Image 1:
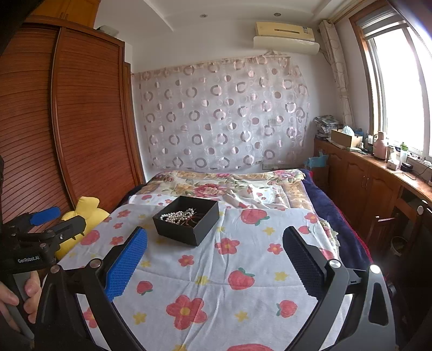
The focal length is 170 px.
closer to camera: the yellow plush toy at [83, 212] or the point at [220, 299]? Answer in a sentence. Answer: When the yellow plush toy at [83, 212] and the point at [220, 299] are compared by distance to the camera, the closer is the point at [220, 299].
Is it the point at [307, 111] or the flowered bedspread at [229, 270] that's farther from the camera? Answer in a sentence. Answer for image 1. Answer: As for the point at [307, 111] and the flowered bedspread at [229, 270], the farther away is the point at [307, 111].
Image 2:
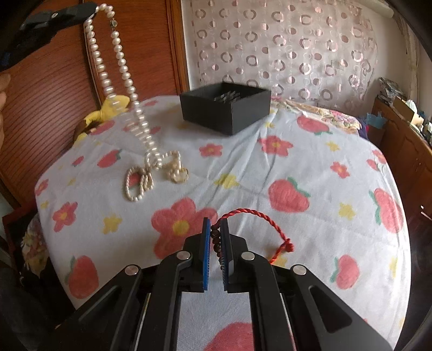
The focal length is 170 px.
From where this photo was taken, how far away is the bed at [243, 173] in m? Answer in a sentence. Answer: The bed at [243, 173] lies at roughly 0.198 meters from the camera.
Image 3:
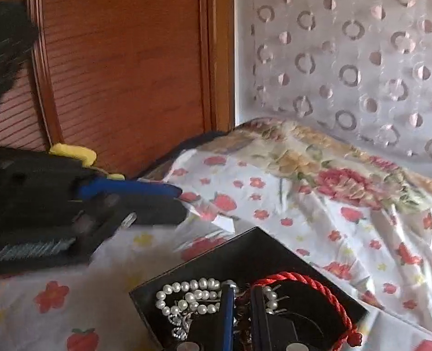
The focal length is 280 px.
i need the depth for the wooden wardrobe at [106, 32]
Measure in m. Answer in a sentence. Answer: The distance between the camera and the wooden wardrobe at [106, 32] comes out to 0.786 meters.
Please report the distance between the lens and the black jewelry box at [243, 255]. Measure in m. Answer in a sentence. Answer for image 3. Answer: By my estimate, the black jewelry box at [243, 255] is 0.245 meters from the camera.
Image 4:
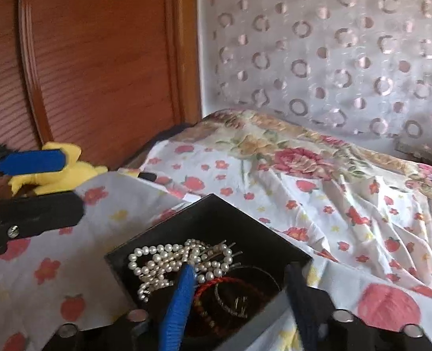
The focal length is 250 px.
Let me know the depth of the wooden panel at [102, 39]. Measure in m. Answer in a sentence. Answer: The wooden panel at [102, 39] has a depth from the camera of 0.771 meters.
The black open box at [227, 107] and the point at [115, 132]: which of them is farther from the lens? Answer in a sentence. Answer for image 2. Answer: Comparing the point at [115, 132] and the black open box at [227, 107], the more distant object is the point at [115, 132].
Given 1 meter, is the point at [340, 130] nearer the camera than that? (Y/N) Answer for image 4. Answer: N
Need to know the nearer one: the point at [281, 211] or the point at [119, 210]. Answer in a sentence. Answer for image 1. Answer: Between the point at [119, 210] and the point at [281, 211], the nearer to the camera turns out to be the point at [281, 211].
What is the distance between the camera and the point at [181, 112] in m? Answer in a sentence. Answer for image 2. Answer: From the lens, the point at [181, 112] is about 0.347 meters away.
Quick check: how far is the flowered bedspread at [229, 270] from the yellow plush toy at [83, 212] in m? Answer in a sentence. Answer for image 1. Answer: The distance from the flowered bedspread at [229, 270] to the yellow plush toy at [83, 212] is 0.728 meters.
